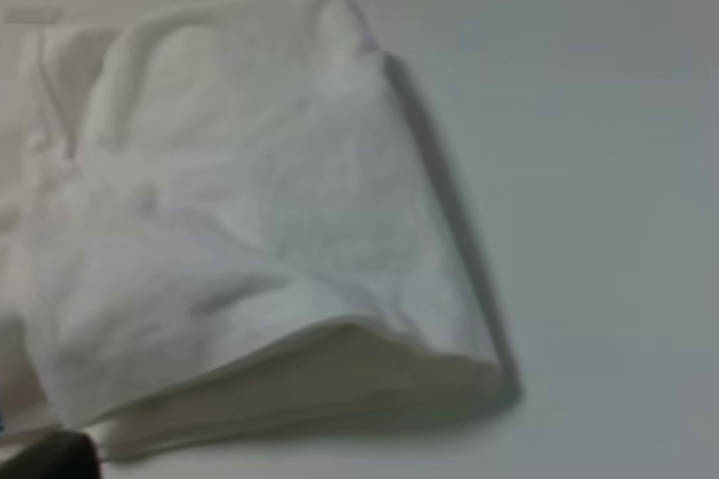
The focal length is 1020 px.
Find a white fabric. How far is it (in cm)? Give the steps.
Pixel: (232, 237)
Endpoints: (12, 255), (429, 181)
Span in the image = √((429 - 12)² + (255 - 181)²) = 424 px
Actual span ≈ 17.9 cm
Distance from the camera = focal length · actual span / span in the image = 1020 · 17.9 / 424 = 43.1 cm
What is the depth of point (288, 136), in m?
0.457
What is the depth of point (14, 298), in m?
0.407
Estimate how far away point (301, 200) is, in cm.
44.5
